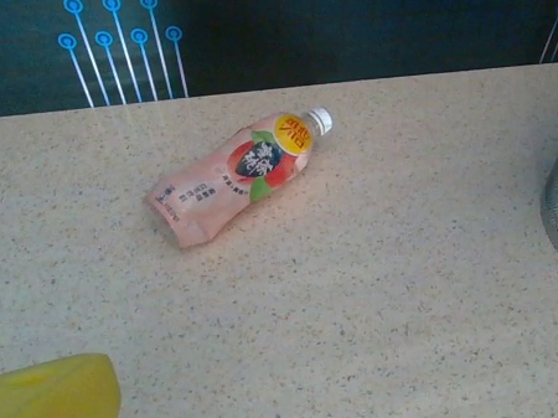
Moving the white cap seen at (319,114) over to the labelled bottle requires a horizontal shift in the frame to the left.
The vertical direction in the picture that takes the labelled bottle to the white cap seen at (319,114) is up.
